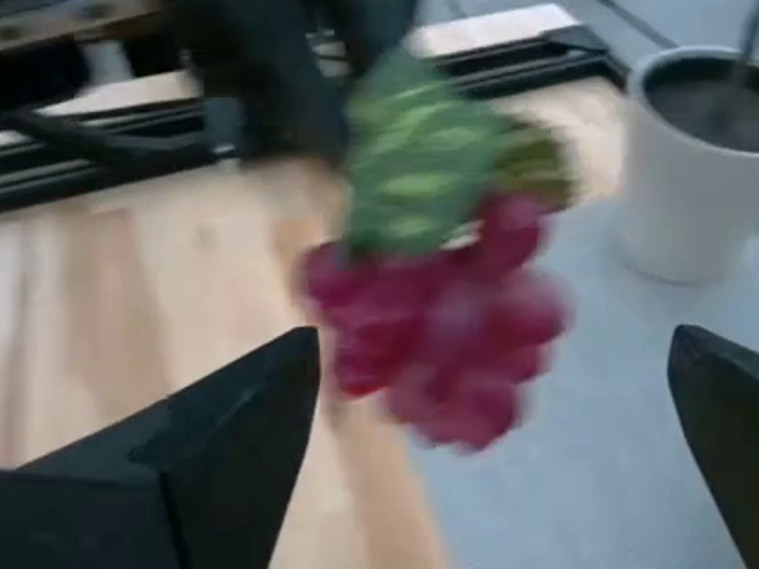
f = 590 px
How far do the arm's fingertips sit from the grapes at (432, 326) (centimetres)? approx 2.4 centimetres
